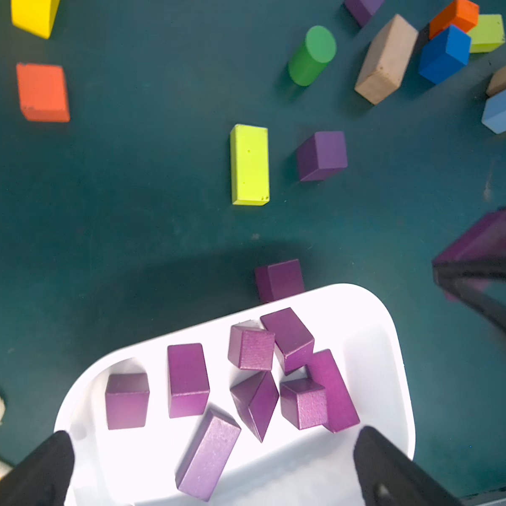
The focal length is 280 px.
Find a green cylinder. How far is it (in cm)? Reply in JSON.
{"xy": [315, 53], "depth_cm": 24.0}
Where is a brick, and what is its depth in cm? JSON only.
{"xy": [188, 394], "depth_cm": 21.0}
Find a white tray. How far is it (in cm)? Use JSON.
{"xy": [298, 468], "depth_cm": 25.3}
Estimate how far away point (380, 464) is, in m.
0.078
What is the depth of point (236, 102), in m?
0.253
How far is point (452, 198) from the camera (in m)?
0.317
